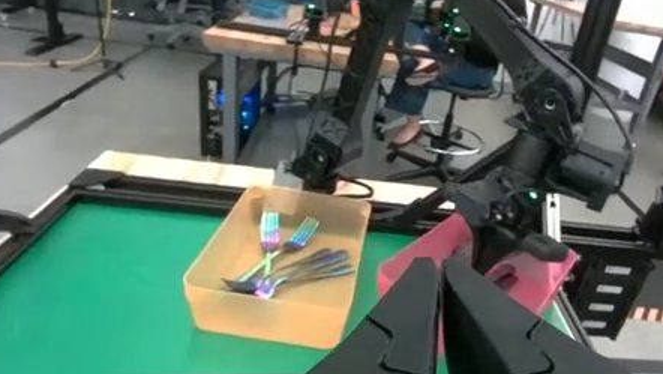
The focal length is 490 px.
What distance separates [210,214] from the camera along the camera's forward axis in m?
0.79

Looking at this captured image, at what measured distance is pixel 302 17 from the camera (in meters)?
2.23

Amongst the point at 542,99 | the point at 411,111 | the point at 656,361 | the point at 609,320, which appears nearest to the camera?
the point at 542,99

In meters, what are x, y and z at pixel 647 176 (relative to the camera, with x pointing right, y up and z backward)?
(2.183, 0.075, -3.111)

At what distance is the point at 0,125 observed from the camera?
290.5 centimetres

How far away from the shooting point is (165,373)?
518 millimetres

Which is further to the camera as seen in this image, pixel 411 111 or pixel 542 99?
pixel 411 111

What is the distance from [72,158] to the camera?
8.741ft

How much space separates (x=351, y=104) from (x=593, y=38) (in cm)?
35.1

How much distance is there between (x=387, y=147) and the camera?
2819 millimetres

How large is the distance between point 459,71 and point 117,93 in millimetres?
2366

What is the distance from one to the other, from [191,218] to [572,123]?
559 millimetres

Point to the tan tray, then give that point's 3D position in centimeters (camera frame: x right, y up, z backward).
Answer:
[276,281], at (-7.0, -12.4, -65.1)

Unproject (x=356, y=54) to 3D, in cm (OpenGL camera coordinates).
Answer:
(3.6, 18.1, -67.1)

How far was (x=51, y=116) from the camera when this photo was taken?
121.19 inches

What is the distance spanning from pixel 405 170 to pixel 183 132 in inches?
53.54

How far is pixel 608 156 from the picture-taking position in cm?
52.3

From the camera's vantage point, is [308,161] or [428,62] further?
[428,62]
